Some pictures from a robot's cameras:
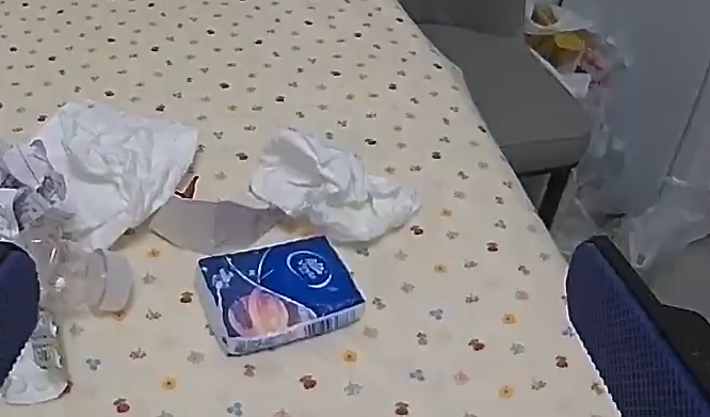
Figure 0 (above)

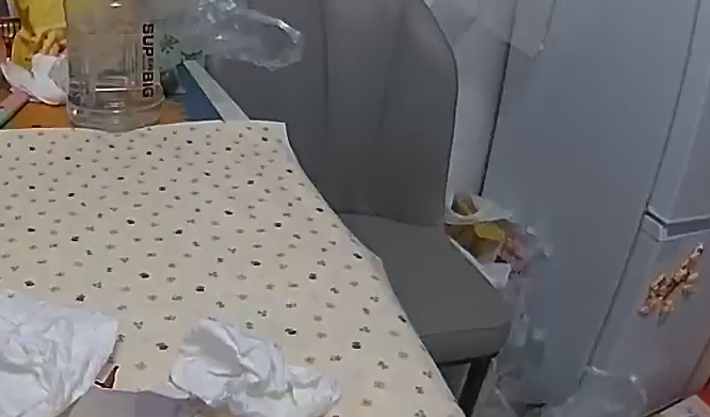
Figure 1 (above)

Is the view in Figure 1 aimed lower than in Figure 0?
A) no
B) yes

A

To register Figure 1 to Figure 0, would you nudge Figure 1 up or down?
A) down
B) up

B

